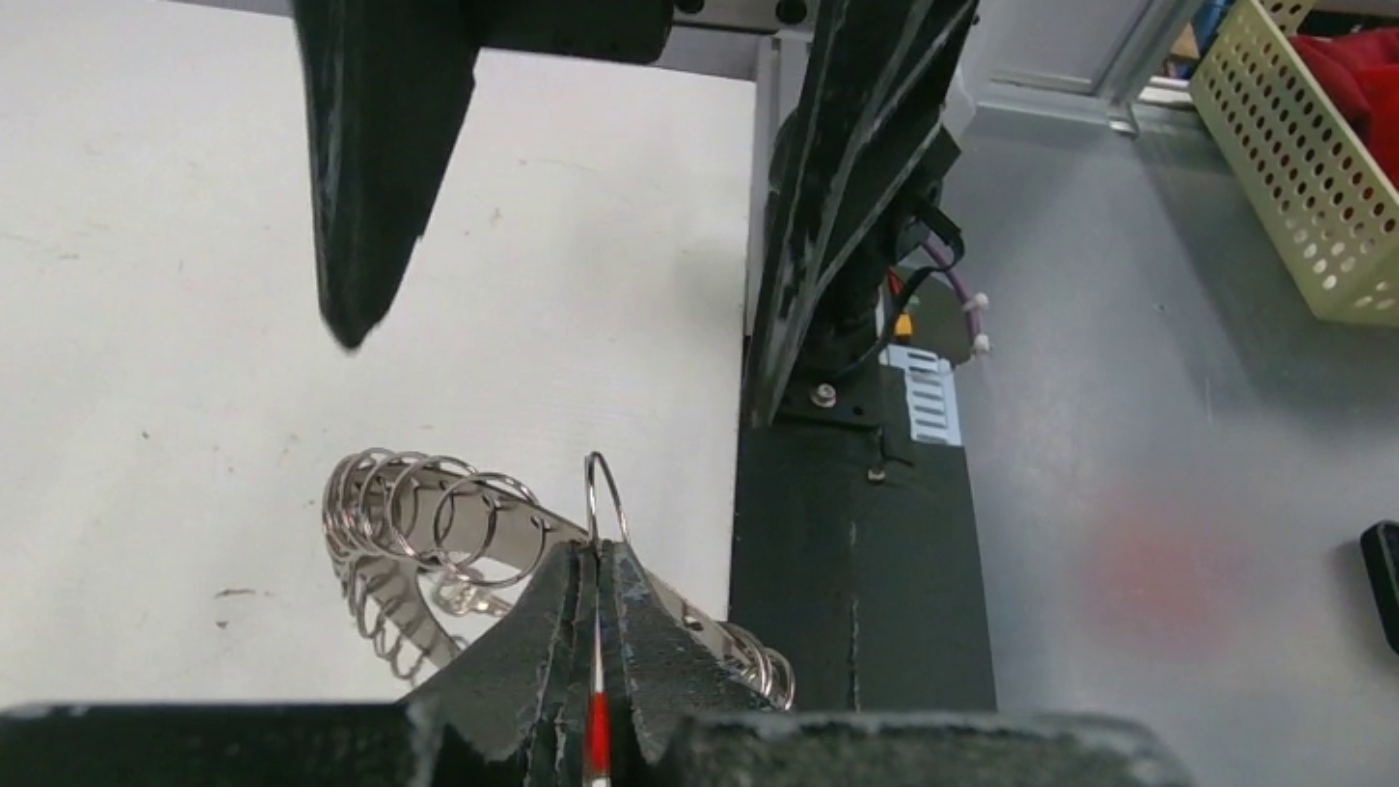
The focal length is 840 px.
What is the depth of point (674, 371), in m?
0.47
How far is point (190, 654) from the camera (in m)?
0.36
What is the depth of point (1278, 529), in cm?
45.2
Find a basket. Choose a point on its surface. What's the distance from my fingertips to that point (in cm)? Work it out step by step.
Where the fingertips would meet: at (598, 564), depth ≈ 14.9 cm
Basket: at (1338, 220), depth ≈ 53.0 cm
Forward = object depth - fingertip depth = 53.0 - 14.9 = 38.1 cm
Right of the fingertips ≈ 47.1 cm
Down from the fingertips ≈ -17.2 cm
Straight-line distance = √(forward² + right² + down²) = √(38.1² + 47.1² + (-17.2)²) = 63.0 cm
